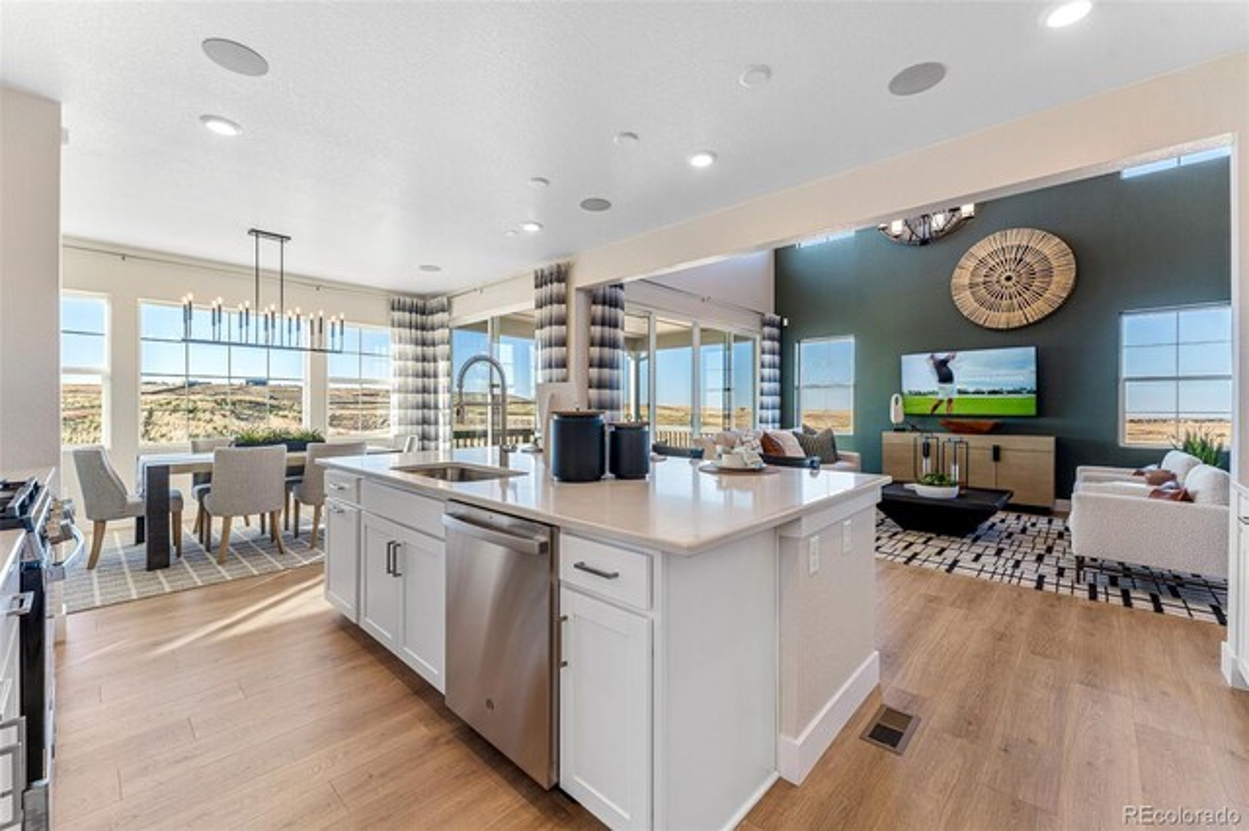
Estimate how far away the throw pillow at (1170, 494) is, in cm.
332.6
